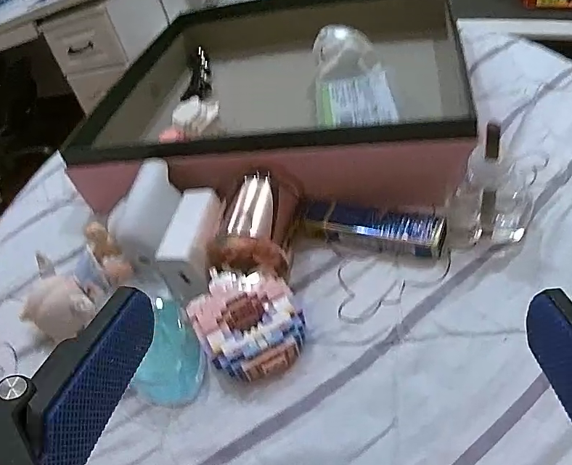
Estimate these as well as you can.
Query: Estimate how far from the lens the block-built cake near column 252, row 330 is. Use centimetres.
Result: Around 20.9 centimetres.
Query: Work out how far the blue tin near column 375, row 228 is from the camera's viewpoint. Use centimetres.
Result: Depth: 23.7 centimetres.
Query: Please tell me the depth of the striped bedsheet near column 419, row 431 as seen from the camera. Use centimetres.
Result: Maybe 17.1 centimetres.
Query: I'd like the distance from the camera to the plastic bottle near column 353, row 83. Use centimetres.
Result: Approximately 29.2 centimetres.
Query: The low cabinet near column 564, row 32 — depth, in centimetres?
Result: I'd estimate 87.8 centimetres.
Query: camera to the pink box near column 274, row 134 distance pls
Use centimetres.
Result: Roughly 23.9 centimetres from the viewpoint.
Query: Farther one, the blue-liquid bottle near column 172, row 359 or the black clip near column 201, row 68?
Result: Probably the black clip.
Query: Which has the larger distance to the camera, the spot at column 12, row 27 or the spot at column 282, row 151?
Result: The spot at column 12, row 27 is more distant.
